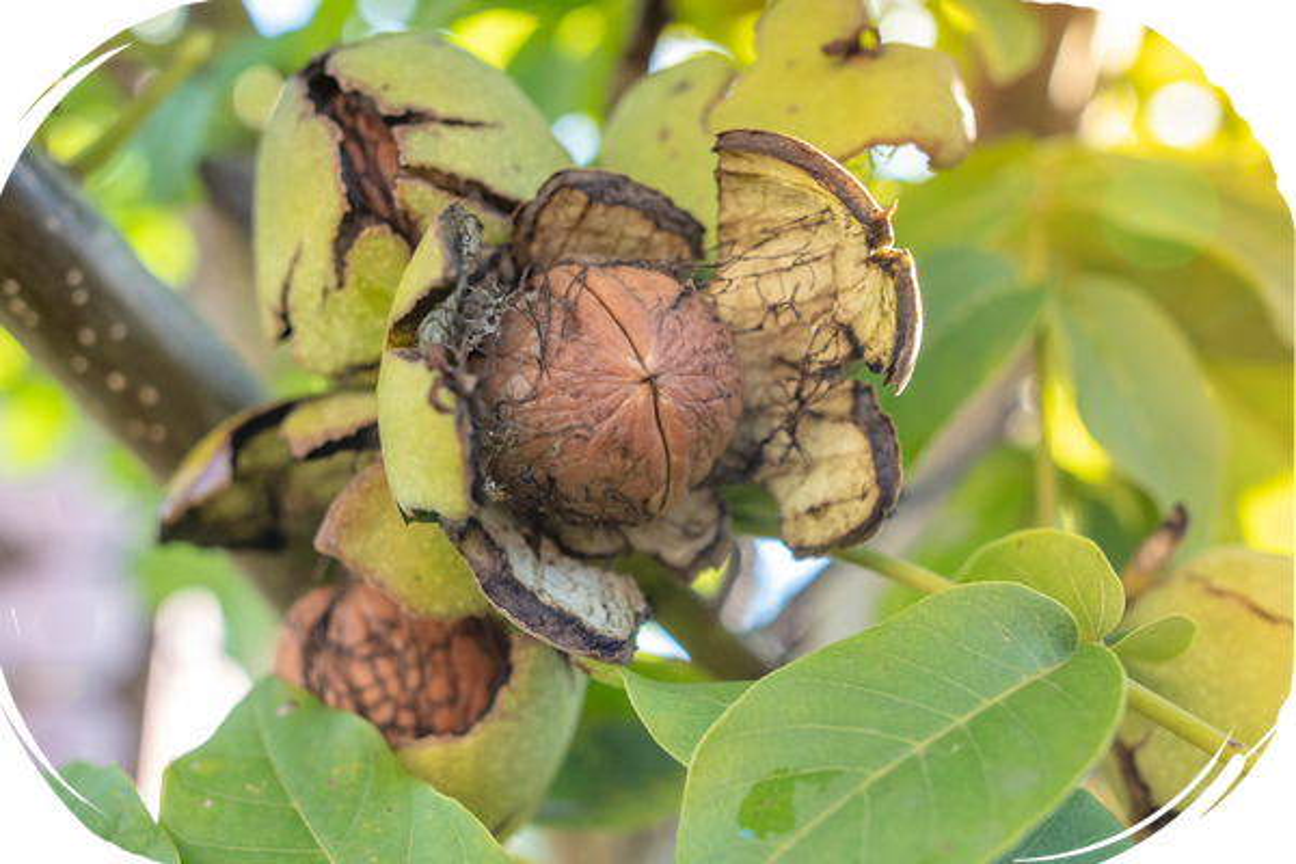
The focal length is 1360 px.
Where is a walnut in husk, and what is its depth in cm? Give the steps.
Pixel: (646, 381)
Opposite edges: (396, 493), (910, 264)
Apparent size = sqrt((910 - 396)^2 + (493 - 264)^2) = 563 px
Real size ≈ 7.4 cm
Distance = focal length * real size / apparent size = 1360 * 7.4 / 563 = 17.9 cm
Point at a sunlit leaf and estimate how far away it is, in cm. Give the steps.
Pixel: (1143, 396)
Opposite edges: (1085, 279), (1212, 530)
Apparent size = sqrt((1212 - 1085)^2 + (530 - 279)^2) = 281 px
Real size ≈ 5.6 cm
Distance = focal length * real size / apparent size = 1360 * 5.6 / 281 = 27.1 cm
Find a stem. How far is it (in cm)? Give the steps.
Pixel: (1042, 446)
Opposite edges: (1040, 333), (1046, 525)
Apparent size = sqrt((1046 - 1040)^2 + (525 - 333)^2) = 192 px
Real size ≈ 3.7 cm
Distance = focal length * real size / apparent size = 1360 * 3.7 / 192 = 26.2 cm
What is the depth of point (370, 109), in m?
0.191
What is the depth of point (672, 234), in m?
0.191
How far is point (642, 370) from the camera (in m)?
0.174
